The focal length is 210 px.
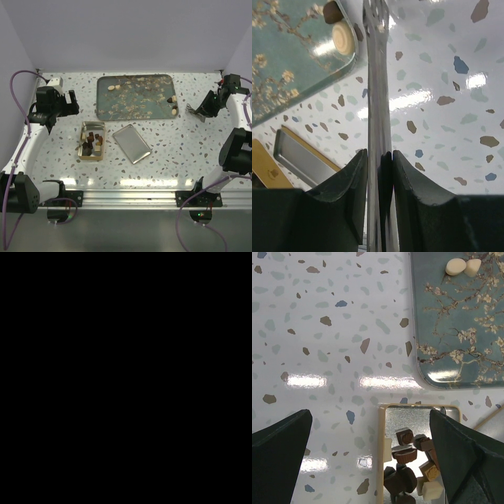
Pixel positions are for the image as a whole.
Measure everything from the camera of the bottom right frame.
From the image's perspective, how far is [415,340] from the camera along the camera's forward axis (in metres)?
0.349

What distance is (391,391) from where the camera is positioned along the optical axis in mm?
334

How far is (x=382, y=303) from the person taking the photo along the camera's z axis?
34.7cm

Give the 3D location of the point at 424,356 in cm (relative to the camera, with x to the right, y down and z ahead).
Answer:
(7.8, -3.6, 34.5)

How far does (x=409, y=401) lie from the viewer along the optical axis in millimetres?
337

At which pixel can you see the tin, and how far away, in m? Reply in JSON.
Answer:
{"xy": [408, 418], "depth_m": 0.330}

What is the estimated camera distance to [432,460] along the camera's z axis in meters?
0.324

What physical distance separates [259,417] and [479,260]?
17.68 inches

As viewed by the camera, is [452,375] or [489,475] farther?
[452,375]

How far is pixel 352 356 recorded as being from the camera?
33.0cm

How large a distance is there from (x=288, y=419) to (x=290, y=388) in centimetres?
20.8

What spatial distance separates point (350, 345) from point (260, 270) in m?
0.182

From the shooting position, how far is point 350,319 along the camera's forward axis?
1.102 ft

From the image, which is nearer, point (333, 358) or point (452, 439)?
point (452, 439)

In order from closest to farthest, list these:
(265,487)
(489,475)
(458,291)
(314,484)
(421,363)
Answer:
(489,475)
(265,487)
(314,484)
(421,363)
(458,291)

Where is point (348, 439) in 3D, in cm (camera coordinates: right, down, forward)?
(-4.5, 9.5, 31.5)

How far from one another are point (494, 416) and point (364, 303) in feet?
0.988

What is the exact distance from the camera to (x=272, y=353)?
1.020 feet
